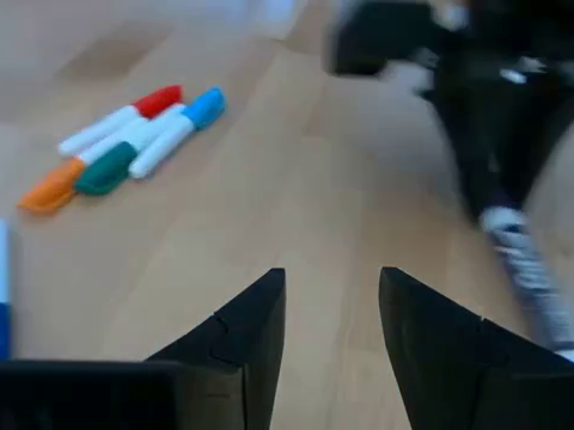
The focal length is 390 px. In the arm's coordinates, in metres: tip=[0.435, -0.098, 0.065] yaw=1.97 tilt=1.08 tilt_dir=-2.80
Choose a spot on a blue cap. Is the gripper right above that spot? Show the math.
Blue cap: at (206, 108)
Spot straight below the gripper: (291, 372)
Error right in the image ≈ -0.056 m
Error up in the image ≈ 0.159 m
Image right, in the arm's axes = (cos(yaw), sin(yaw)) = (cos(1.97), sin(1.97)) = (-0.389, 0.921)
Image up, in the arm's axes = (-sin(yaw), cos(yaw)) = (-0.921, -0.389)
Move = error right · image right + error up · image up = -0.056 · (-0.389, 0.921) + 0.159 · (-0.921, -0.389) = (-0.125, -0.113) m
New position = tip + move = (0.435, -0.098) + (-0.125, -0.113) = (0.310, -0.211) m
Length of the move = √((-0.125)² + (-0.113)²) = 0.169 m
Lined up (within 0.02 m)? 0.169 ≥ 0.02, so no
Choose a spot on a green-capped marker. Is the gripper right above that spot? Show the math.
Green-capped marker: at (105, 173)
Spot straight below the gripper: (291, 372)
Error right in the image ≈ -0.101 m
Error up in the image ≈ 0.097 m
Image right, in the arm's axes = (cos(yaw), sin(yaw)) = (cos(1.97), sin(1.97)) = (-0.389, 0.921)
Image up, in the arm's axes = (-sin(yaw), cos(yaw)) = (-0.921, -0.389)
Move = error right · image right + error up · image up = -0.101 · (-0.389, 0.921) + 0.097 · (-0.921, -0.389) = (-0.050, -0.131) m
New position = tip + move = (0.435, -0.098) + (-0.050, -0.131) = (0.385, -0.229) m
Length of the move = √((-0.050)² + (-0.131)²) = 0.140 m
Lined up (within 0.02 m)? 0.140 ≥ 0.02, so no
